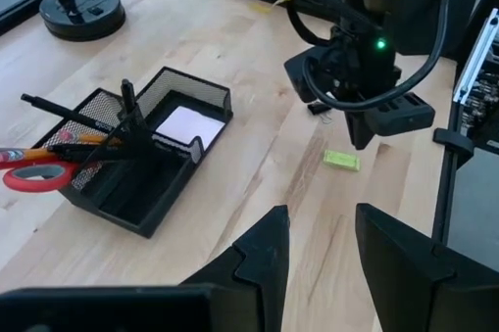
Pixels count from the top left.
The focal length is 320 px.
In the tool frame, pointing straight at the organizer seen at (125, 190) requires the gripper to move down.
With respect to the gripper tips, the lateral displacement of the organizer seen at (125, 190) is 208 mm to the left.
